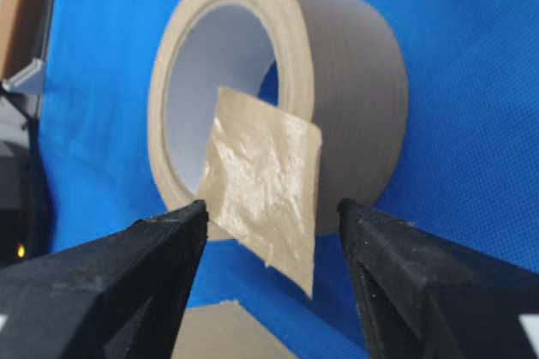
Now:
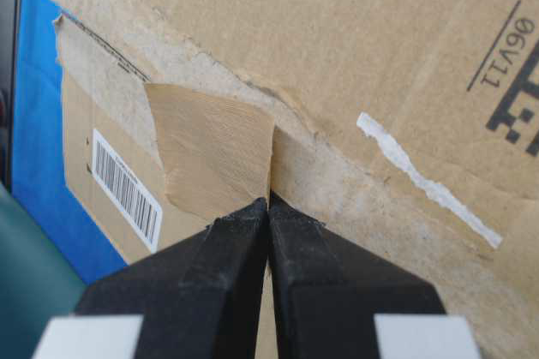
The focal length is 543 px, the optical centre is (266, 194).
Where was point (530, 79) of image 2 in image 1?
out of view
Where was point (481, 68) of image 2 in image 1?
out of view
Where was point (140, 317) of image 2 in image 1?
on the gripper
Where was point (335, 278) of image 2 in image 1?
on the gripper
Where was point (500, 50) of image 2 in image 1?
out of view
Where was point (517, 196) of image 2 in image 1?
out of view
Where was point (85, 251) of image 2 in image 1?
out of view
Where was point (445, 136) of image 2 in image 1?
out of view
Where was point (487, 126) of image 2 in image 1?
out of view
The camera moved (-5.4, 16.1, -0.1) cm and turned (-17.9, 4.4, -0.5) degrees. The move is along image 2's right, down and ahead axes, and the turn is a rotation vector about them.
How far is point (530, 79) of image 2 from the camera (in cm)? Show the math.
Same point in image 1: out of view, so can't triangulate
Estimated depth ~ 10.5 cm
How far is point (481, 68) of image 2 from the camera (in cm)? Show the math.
Same point in image 1: out of view, so can't triangulate
Estimated depth ~ 11.1 cm
